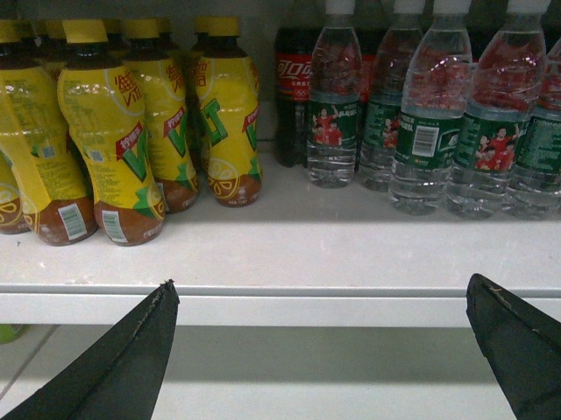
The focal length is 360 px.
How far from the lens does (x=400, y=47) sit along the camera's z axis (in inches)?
15.21

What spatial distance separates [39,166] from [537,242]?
1.628 ft

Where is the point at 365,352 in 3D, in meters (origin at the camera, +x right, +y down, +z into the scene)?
(0.119, 0.207, 0.546)

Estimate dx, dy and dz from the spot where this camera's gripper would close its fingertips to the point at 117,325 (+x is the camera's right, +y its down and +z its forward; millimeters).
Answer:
(-47, 2, -21)

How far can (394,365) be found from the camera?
52.5 cm

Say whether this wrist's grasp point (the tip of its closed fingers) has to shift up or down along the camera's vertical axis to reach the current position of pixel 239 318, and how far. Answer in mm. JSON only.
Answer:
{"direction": "down", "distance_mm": 65}

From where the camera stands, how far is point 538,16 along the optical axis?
0.315 m

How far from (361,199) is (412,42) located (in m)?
0.187

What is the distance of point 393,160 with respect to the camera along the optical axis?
0.417 meters

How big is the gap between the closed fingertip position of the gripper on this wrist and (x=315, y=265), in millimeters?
240

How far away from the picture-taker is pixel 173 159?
0.387m

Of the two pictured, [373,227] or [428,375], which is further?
[428,375]

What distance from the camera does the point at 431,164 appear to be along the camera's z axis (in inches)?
14.91

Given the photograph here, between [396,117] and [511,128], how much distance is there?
12.0 cm

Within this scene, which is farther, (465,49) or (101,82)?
(465,49)

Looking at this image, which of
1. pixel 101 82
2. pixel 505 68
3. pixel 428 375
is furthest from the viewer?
pixel 428 375

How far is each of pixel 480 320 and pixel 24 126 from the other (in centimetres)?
36.0

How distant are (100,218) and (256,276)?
16.4 centimetres

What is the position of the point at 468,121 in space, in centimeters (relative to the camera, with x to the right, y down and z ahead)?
(18.8, -10.3, 36.6)

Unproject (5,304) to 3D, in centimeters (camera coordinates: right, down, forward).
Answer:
(-25.1, 7.6, 31.1)

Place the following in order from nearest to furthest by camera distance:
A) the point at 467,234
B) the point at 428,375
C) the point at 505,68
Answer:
the point at 505,68, the point at 467,234, the point at 428,375

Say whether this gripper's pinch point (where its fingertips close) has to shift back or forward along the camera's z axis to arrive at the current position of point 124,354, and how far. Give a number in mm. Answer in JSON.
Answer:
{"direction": "back", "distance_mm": 28}

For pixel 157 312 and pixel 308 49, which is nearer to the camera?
pixel 157 312

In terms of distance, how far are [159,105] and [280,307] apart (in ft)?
0.757

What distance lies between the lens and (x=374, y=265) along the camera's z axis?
1.112 ft

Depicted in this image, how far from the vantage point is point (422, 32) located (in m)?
0.378

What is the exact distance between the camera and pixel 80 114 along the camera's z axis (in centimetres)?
28.7
